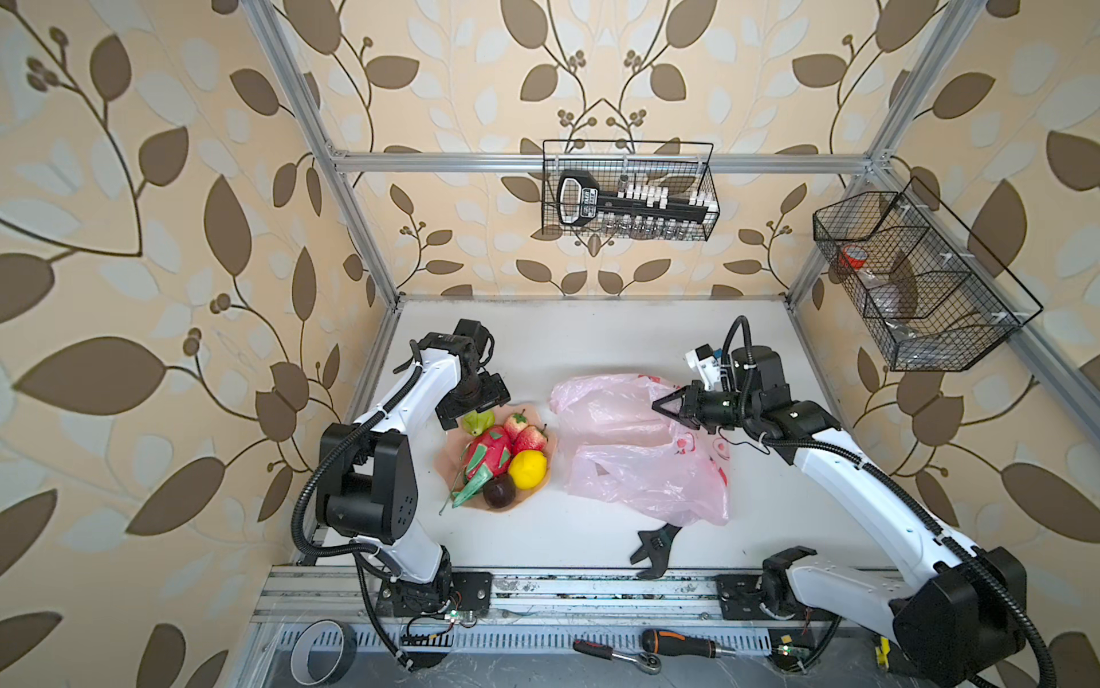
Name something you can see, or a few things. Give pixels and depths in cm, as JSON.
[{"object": "black socket set holder", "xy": [581, 201], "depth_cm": 85.5}, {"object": "dark purple mangosteen", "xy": [499, 491], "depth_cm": 78.4}, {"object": "yellow lemon", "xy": [527, 469], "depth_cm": 82.6}]
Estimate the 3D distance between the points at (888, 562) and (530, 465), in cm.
55.8
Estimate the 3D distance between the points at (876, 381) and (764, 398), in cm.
53.3
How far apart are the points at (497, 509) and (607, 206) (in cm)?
63.5
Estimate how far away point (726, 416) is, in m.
0.66
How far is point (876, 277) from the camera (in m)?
0.84
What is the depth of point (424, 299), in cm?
123.1
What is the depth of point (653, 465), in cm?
70.2
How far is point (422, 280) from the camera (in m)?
1.22
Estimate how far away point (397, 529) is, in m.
0.47
